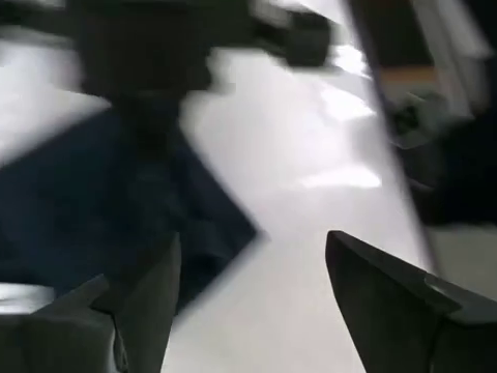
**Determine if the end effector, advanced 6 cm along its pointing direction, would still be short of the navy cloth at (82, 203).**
yes

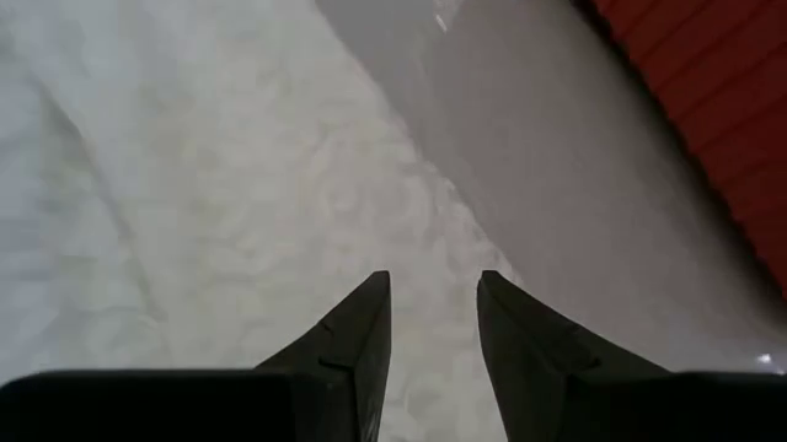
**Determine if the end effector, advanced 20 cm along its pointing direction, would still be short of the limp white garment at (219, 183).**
no

